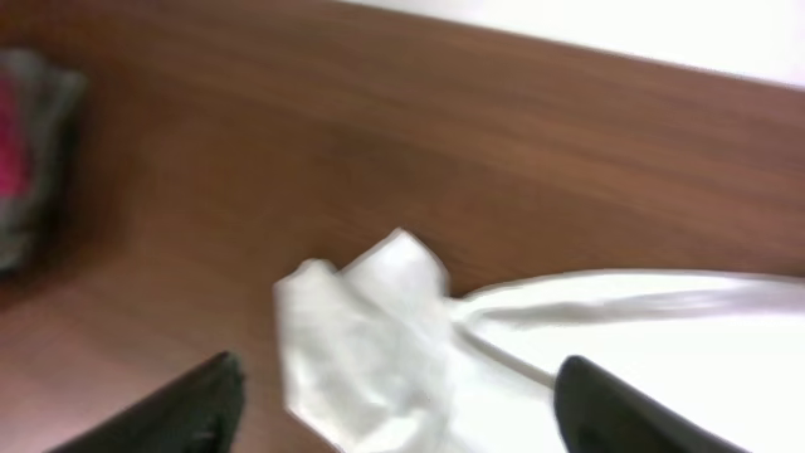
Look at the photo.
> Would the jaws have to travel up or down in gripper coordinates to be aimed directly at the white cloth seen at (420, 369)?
down
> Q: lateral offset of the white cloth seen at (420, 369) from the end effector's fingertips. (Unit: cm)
1.5 right
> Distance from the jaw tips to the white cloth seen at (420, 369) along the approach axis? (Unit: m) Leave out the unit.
0.158
